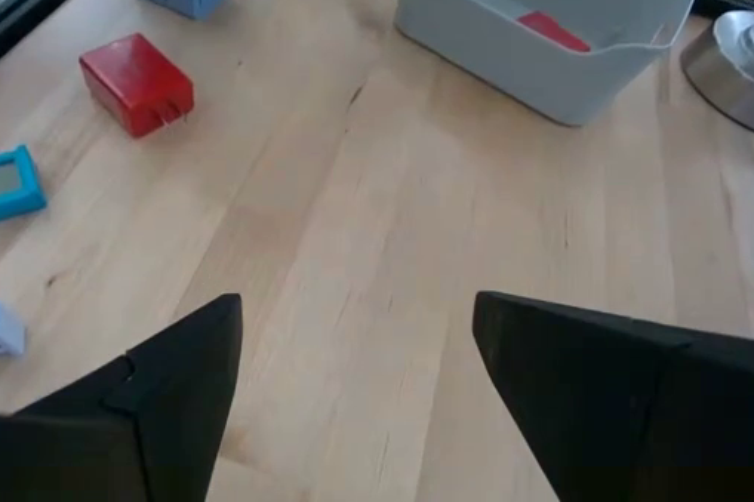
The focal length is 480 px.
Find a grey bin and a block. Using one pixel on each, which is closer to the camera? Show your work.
Grey bin: at (619, 6), depth ≈ 40.5 cm
Block: at (138, 85), depth ≈ 29.1 cm
Compare the depths: 29.1 < 40.5
Closer: block
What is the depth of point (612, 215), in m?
0.331
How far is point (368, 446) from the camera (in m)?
0.229
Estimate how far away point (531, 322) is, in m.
0.084
